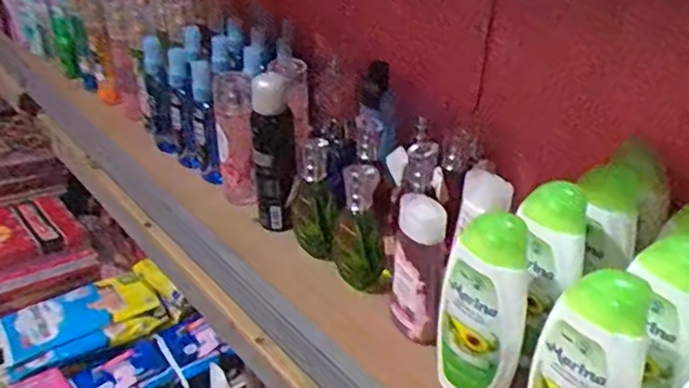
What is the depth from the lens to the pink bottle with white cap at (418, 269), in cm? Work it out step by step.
Edges: (425, 194), (413, 342)
True size across the line of sight ≈ 12.2 cm
Size in the image = √((425 - 413)² + (342 - 194)²) = 148 px
Focal length ≈ 620 px
Depth = focal length · true size / size in the image = 620 · 12.2 / 148 = 51.1 cm
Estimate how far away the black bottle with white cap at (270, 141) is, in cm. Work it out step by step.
Edges: (268, 70), (278, 232)
True size across the line of sight ≈ 16.3 cm
Size in the image = √((278 - 268)² + (232 - 70)²) = 162 px
Depth = focal length · true size / size in the image = 620 · 16.3 / 162 = 62.4 cm
